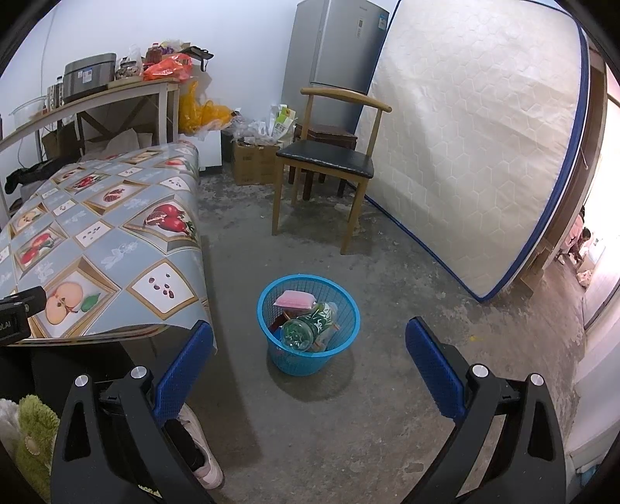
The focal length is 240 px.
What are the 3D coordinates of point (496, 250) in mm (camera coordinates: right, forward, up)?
(917, 891, 30)

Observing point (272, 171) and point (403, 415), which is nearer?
point (403, 415)

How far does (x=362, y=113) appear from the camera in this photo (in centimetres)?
158.2

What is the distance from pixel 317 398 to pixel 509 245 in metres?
1.055

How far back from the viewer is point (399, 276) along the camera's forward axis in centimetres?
105.7

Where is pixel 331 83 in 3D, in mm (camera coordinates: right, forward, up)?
(178, 1448, 1298)

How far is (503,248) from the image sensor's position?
2.809ft

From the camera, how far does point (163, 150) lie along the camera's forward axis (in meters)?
0.612

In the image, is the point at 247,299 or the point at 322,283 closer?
the point at 322,283

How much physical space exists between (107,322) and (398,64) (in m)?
1.907

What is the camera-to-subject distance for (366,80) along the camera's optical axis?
1.485 metres

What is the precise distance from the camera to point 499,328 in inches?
34.16

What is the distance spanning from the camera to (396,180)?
55.65 inches

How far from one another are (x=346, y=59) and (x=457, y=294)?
1.765m

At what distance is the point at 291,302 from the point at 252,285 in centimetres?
35.0

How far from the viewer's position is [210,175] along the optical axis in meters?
1.621

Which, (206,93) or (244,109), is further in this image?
(244,109)

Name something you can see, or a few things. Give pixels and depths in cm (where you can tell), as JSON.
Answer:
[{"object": "clear bottle", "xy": [310, 325]}, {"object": "blue basket", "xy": [310, 356], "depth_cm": 48.2}, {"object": "pink sponge", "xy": [295, 299], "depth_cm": 58.6}, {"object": "gray floor", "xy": [349, 407], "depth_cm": 57.6}]
